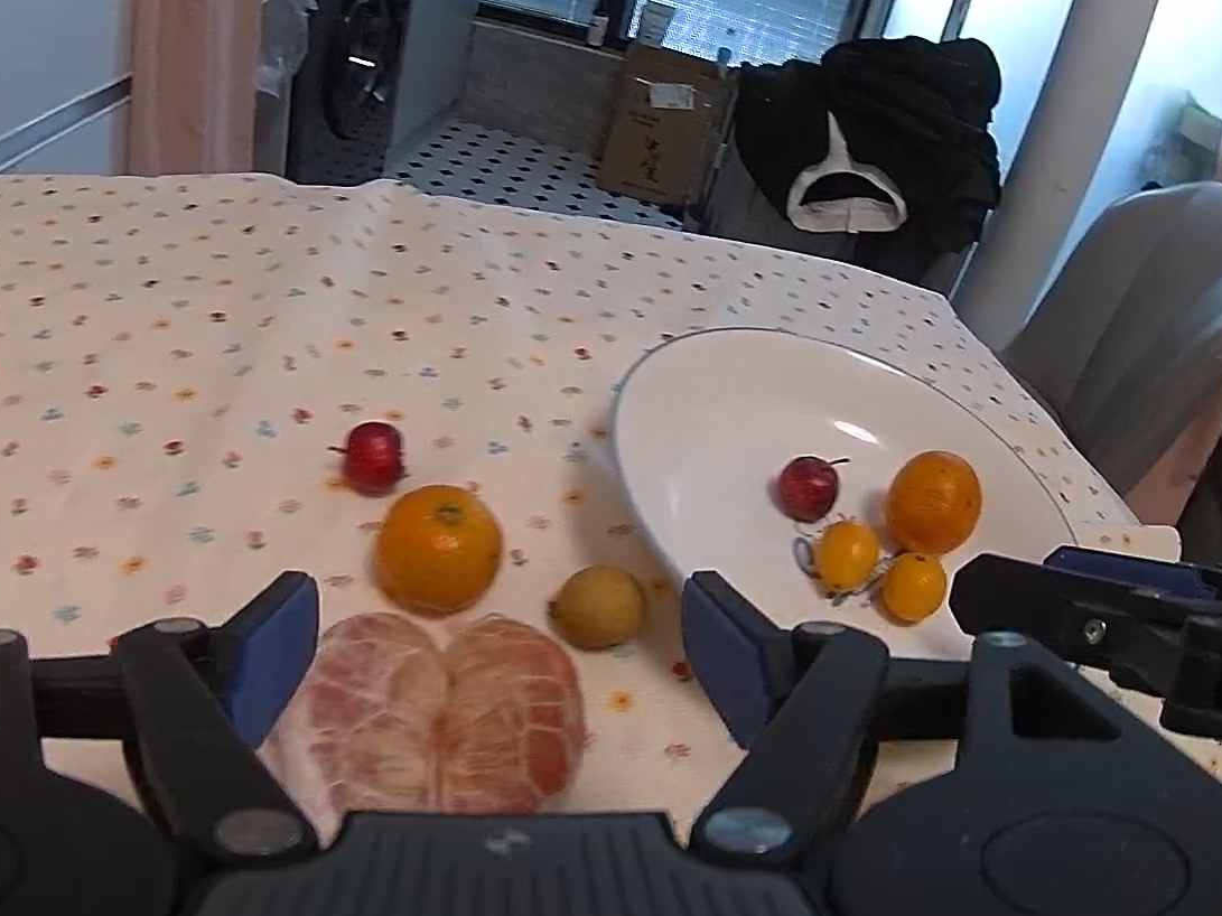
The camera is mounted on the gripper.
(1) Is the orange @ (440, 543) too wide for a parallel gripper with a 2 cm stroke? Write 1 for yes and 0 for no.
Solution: 1
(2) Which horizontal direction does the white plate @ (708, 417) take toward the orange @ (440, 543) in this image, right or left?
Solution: left
